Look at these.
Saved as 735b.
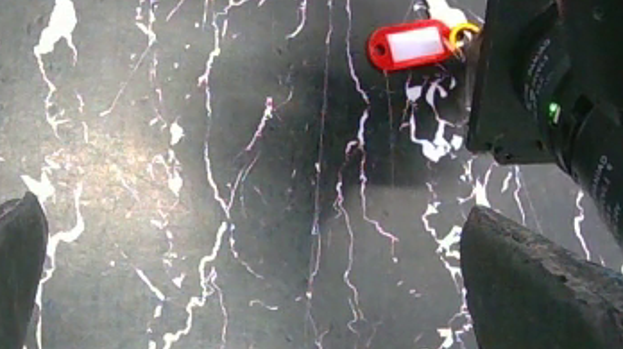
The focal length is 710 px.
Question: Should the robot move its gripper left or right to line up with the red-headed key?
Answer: right

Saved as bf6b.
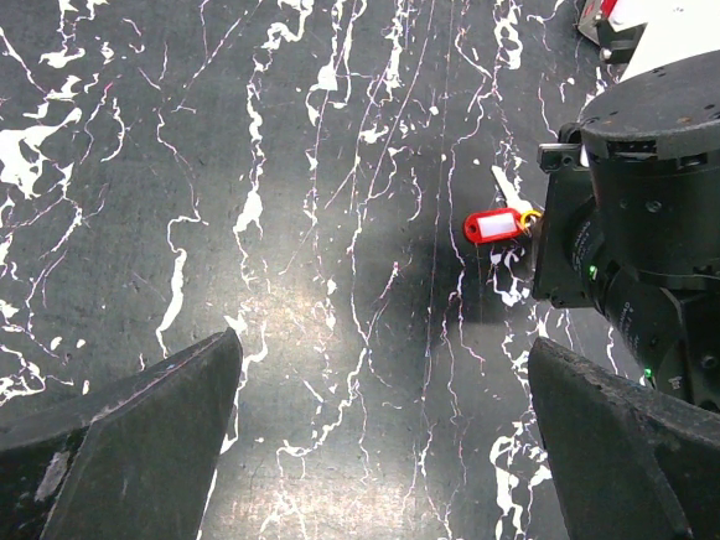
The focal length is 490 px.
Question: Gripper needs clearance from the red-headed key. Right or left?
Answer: left

